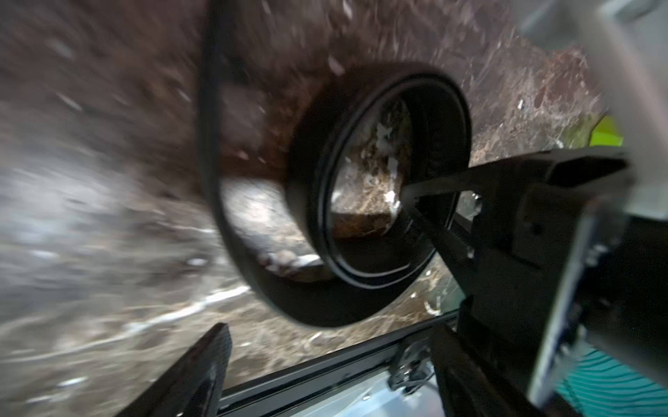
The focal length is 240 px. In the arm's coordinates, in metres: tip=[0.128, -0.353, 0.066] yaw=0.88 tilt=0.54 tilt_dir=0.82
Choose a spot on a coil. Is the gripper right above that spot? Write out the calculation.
Coil: at (380, 195)
Where the gripper would land: (280, 256)
Offset right in the image ≈ 0.071 m
Offset up in the image ≈ 0.019 m
Image right, in the arm's axes = (cos(yaw), sin(yaw)) = (cos(0.88), sin(0.88)) = (0.637, 0.771)
Image up, in the arm's axes = (-sin(yaw), cos(yaw)) = (-0.771, 0.637)
Move = offset right · image right + offset up · image up = 0.071 · (0.637, 0.771) + 0.019 · (-0.771, 0.637) = (0.031, 0.067) m
New position = tip + move = (0.128, -0.353) + (0.031, 0.067) = (0.159, -0.286) m
Length of the move = √(0.031² + 0.067²) = 0.074 m
Lined up (within 0.02 m)? 0.074 ≥ 0.02, so no
